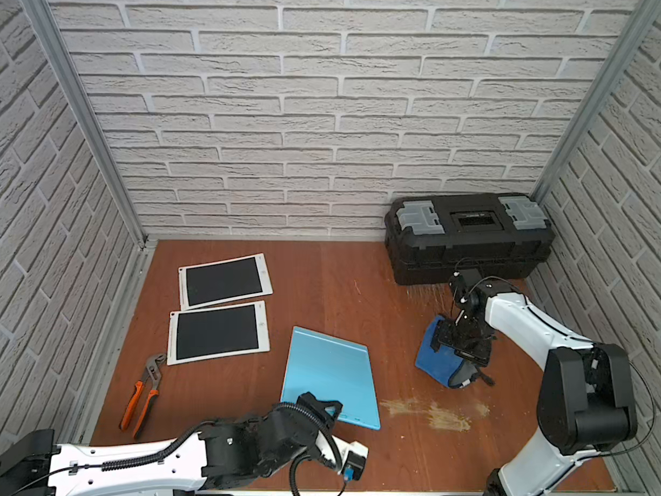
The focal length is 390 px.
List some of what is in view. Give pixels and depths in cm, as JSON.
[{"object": "small white drawing tablet", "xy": [228, 280], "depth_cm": 112.6}, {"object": "black plastic toolbox", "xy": [432, 238], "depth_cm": 99.9}]
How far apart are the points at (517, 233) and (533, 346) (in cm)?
53.9
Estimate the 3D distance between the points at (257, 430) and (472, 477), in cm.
51.6
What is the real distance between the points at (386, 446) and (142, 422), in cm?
53.6
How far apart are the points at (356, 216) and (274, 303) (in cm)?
37.7
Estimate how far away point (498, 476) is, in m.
0.671
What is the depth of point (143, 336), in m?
1.000
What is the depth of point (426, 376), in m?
0.921
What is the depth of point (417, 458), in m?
0.830
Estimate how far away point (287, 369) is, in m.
0.790
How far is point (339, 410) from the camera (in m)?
0.717
